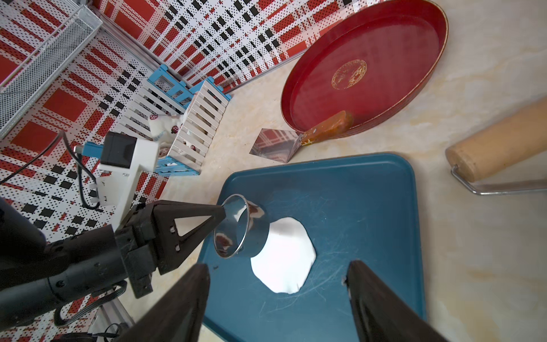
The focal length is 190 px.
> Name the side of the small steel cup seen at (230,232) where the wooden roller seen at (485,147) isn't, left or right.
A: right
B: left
B
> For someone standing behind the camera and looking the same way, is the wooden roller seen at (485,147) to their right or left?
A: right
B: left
A
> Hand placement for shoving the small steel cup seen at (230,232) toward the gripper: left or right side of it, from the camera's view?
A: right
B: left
B
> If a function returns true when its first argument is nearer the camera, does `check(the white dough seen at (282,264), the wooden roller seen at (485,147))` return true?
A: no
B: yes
A
